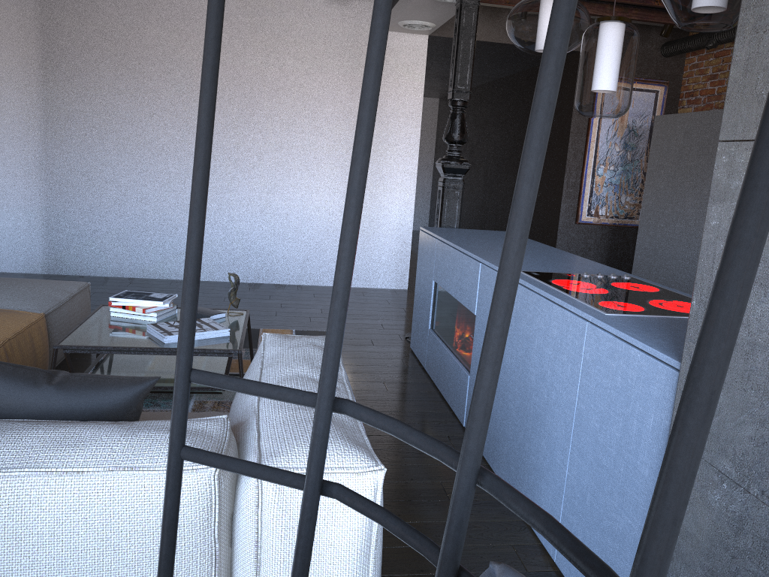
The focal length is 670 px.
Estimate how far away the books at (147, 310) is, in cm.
332.1
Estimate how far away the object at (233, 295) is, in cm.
344.8
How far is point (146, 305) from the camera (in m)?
3.30
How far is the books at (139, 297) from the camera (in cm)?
330.7
